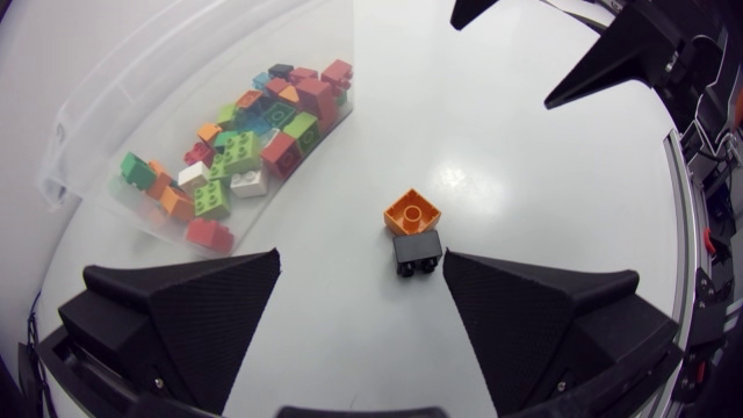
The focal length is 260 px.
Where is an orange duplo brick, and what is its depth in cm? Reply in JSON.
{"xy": [411, 215], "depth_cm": 20.4}
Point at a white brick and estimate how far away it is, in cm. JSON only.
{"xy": [194, 174], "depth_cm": 14.4}
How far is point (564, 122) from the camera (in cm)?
25.5
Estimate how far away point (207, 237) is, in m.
0.178
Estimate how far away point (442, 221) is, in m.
0.212
